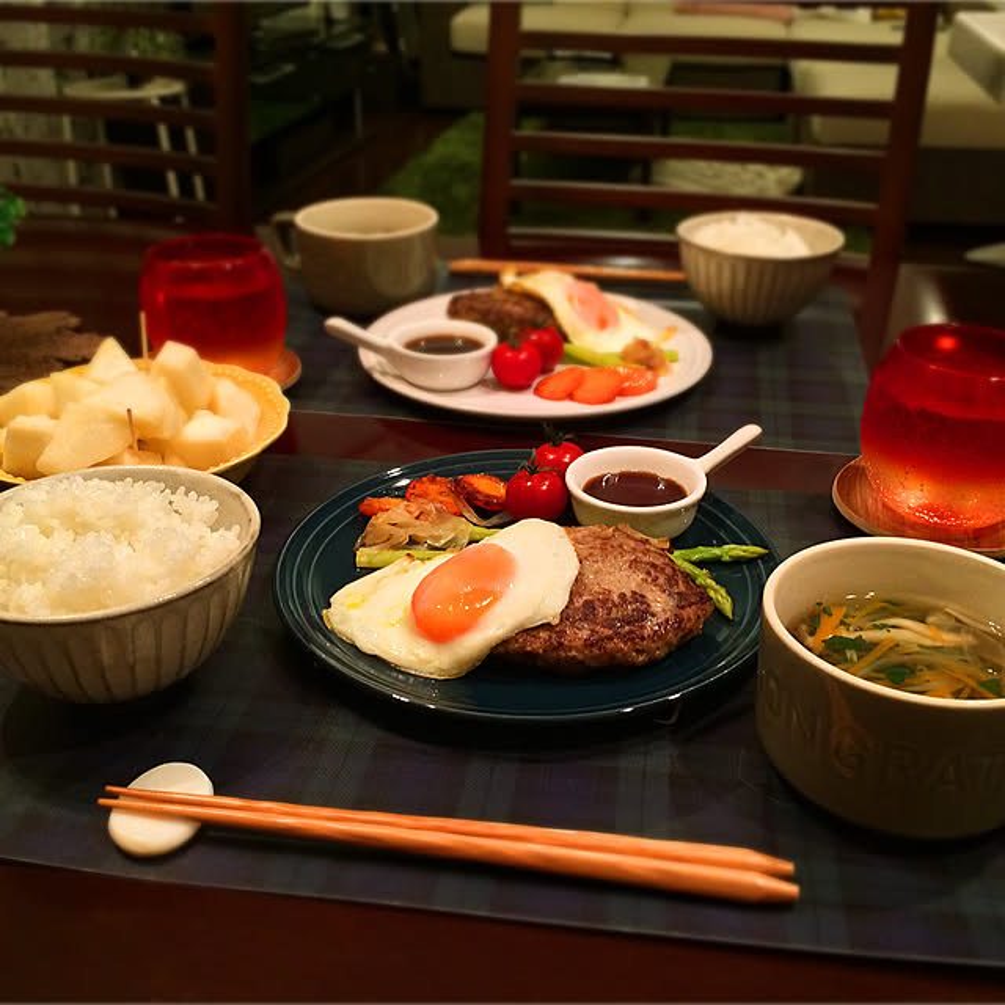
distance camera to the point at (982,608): 64.0 cm
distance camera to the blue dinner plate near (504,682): 65.8 cm
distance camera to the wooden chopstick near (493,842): 57.9 cm
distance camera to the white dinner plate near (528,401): 93.0 cm
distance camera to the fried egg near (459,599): 66.8 cm
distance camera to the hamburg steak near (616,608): 67.2 cm
